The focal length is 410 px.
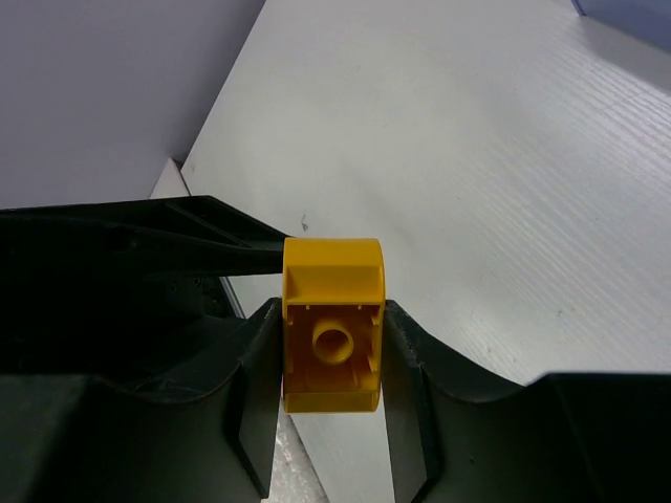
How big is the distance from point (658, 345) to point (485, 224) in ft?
0.396

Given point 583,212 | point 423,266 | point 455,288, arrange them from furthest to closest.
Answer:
point 423,266 → point 455,288 → point 583,212

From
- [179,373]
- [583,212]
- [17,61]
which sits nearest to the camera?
[179,373]

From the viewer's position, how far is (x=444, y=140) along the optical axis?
0.323 m

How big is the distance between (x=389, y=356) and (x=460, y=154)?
24.0cm

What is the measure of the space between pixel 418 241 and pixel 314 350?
8.46 inches

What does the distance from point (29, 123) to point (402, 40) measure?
0.491m

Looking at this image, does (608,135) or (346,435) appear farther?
(346,435)

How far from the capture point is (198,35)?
557 millimetres

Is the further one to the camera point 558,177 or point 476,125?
point 476,125

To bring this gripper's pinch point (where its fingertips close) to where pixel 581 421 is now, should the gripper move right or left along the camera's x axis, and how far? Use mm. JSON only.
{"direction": "right", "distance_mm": 19}

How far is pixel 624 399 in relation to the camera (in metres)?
0.032

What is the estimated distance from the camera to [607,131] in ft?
0.809

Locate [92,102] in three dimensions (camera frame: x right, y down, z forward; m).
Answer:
(-0.324, -0.200, 0.554)

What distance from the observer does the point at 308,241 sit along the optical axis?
137 mm

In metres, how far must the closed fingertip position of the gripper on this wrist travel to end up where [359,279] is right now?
0.024

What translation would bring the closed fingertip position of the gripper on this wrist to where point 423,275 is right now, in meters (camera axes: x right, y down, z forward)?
(0.071, -0.001, 0.174)

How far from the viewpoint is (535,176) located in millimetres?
273

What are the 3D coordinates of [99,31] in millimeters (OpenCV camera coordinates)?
(-286, -268, 501)

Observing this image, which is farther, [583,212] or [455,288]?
[455,288]

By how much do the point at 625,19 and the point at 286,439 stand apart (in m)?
0.422

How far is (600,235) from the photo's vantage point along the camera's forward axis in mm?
243

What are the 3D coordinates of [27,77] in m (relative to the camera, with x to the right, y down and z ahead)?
(-0.372, -0.212, 0.500)

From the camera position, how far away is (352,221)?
379 millimetres

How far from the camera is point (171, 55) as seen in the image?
559 mm

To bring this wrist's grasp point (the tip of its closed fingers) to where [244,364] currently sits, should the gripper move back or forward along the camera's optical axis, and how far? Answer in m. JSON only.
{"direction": "back", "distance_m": 0.063}

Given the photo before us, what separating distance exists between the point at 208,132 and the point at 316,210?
10.71 inches
